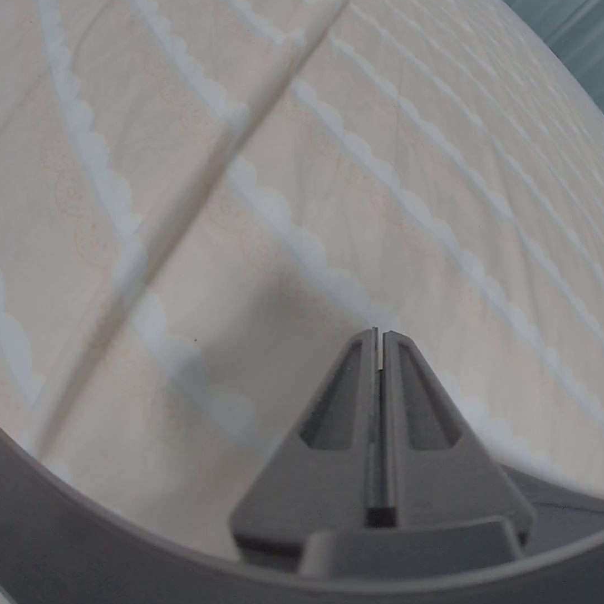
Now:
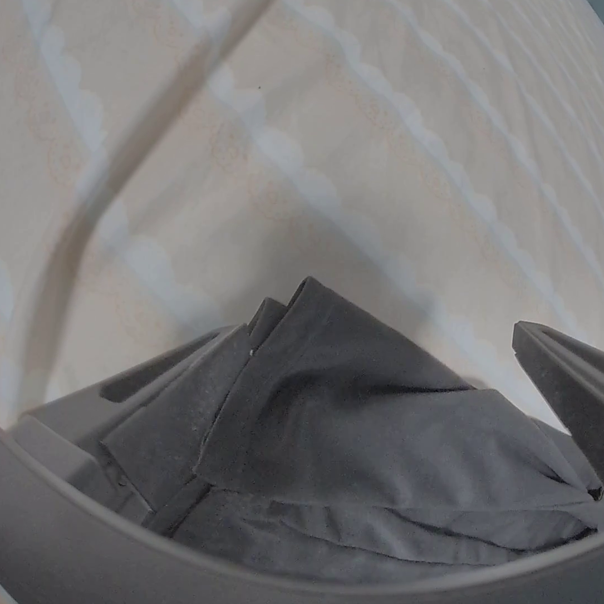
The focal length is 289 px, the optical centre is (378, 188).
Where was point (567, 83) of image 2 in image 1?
[569, 201]
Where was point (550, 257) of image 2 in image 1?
[548, 433]
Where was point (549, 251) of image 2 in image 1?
[547, 427]
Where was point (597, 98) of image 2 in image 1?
[599, 204]
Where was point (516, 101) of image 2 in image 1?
[515, 255]
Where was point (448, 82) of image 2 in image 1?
[435, 261]
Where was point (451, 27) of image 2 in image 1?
[441, 176]
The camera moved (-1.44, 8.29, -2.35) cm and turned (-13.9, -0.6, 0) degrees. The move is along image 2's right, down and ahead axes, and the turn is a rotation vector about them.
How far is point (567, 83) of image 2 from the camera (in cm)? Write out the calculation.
In image 1: (569, 201)
Lens distortion: too large to triangulate
Depth ≈ 34.3 cm
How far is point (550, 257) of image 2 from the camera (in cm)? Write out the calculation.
In image 1: (548, 433)
Lens distortion: too large to triangulate
Depth ≈ 21.7 cm
